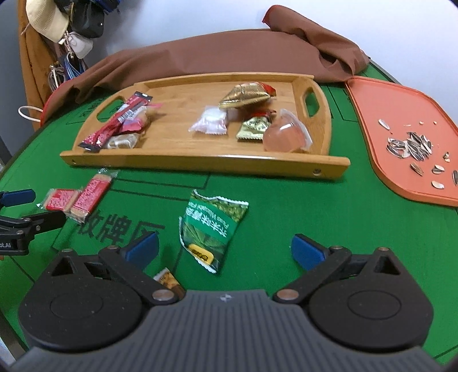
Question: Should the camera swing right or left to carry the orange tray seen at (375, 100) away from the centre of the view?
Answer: left

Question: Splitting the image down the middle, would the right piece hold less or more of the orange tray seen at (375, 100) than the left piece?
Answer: more

